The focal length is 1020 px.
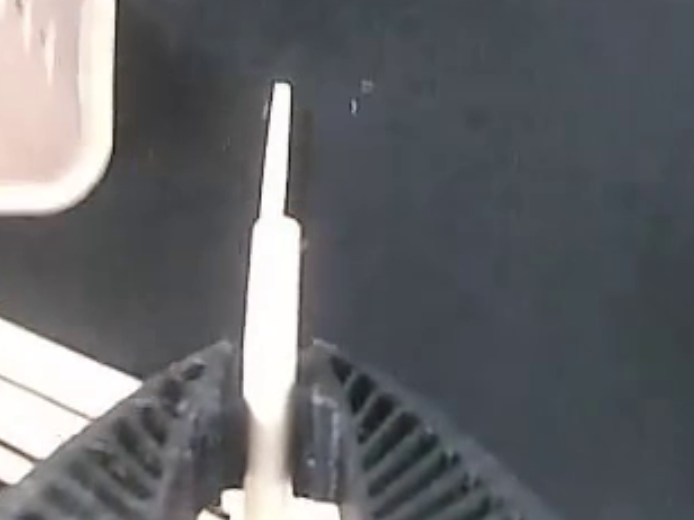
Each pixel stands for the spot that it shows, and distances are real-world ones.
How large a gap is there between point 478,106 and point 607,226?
0.142 ft

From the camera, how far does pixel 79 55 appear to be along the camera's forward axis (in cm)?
24.9

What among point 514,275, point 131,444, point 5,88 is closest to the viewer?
point 131,444

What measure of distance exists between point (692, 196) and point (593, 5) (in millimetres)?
55

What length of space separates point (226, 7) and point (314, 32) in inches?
0.95

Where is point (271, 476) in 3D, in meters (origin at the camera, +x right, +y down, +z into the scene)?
(-0.010, 0.029, 0.136)

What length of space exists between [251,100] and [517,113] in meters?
0.067

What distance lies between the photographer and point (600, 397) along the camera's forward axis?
0.790 feet

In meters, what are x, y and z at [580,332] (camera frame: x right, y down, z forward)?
(0.055, 0.017, 0.244)

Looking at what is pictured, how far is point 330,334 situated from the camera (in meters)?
0.245

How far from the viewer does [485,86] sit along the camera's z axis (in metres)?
0.258

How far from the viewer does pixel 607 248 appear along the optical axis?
24.8 cm

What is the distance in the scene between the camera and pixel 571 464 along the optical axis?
0.781 feet

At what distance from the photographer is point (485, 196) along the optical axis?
0.826 ft

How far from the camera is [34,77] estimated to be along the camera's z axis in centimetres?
21.1

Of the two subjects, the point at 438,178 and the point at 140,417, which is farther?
the point at 438,178

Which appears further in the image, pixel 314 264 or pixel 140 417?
pixel 314 264

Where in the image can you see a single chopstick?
(276, 210)
